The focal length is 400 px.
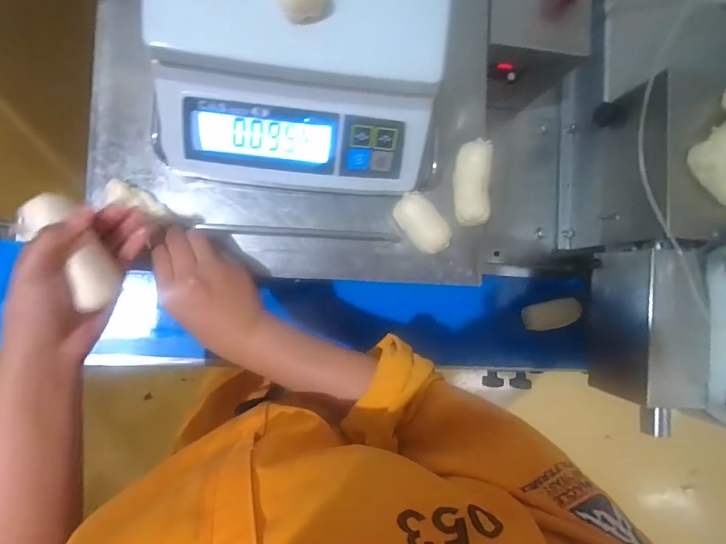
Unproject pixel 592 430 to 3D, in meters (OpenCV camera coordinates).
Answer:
(0.906, 0.625, 1.594)

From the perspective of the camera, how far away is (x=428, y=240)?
1.404 feet

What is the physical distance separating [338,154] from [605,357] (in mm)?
475

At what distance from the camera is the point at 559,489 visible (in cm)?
24.9

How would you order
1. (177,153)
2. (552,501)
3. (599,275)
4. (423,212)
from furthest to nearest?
1. (599,275)
2. (423,212)
3. (177,153)
4. (552,501)

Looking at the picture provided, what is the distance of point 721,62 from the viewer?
84.0 centimetres

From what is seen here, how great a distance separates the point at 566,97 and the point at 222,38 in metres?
0.601

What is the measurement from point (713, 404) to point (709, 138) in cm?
33.9

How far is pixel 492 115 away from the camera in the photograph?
0.747 m

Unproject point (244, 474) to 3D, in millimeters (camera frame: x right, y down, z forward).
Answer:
(-67, 114, 226)

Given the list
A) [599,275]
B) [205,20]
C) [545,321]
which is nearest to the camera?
[205,20]

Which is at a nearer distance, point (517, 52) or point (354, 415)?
point (354, 415)

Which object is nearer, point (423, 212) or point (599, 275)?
point (423, 212)

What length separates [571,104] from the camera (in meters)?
0.693

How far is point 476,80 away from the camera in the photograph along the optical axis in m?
0.471

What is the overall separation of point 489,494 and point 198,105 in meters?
0.366

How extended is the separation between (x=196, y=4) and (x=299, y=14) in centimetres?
9.6

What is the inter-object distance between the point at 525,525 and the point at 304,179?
330 mm

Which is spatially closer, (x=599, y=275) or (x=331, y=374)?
(x=331, y=374)

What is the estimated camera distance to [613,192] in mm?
623

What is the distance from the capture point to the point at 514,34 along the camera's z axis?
57.5 cm

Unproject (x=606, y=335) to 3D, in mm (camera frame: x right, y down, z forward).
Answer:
(344, 90, 571)

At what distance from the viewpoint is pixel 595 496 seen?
9.50 inches
